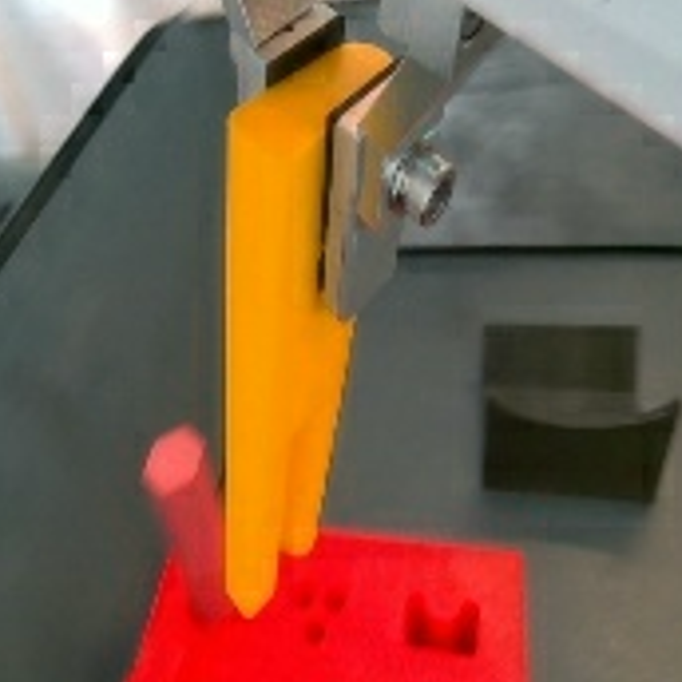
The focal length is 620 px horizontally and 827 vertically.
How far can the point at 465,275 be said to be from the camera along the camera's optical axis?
2.085ft

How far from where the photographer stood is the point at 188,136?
632mm

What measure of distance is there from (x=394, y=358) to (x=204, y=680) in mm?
288

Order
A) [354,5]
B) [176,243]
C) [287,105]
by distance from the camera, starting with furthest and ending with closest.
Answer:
[354,5] > [176,243] > [287,105]

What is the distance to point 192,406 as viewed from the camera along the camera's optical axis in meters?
0.512

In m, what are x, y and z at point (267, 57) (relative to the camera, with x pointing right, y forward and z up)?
(-0.015, 0.126, 0.043)

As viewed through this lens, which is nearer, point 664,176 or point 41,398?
point 41,398

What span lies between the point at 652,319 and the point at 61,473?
499mm

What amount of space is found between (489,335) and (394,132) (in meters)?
0.434

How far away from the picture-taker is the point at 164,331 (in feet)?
1.707

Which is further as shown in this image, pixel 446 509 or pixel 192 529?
pixel 446 509

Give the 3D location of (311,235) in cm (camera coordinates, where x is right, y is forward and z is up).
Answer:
(-0.7, 13.4, 1.7)

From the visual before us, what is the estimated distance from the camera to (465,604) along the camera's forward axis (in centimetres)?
37.7

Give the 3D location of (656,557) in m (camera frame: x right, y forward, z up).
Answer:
(0.213, 0.437, -0.111)

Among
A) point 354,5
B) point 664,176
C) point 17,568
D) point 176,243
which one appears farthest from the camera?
point 354,5

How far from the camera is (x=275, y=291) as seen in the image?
0.440ft

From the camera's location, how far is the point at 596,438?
0.439m

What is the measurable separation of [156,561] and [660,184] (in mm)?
523

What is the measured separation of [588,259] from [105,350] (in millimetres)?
456

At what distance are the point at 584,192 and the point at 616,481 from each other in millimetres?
254

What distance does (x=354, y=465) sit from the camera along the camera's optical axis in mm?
508

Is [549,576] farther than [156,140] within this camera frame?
No

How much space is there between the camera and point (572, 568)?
437 mm
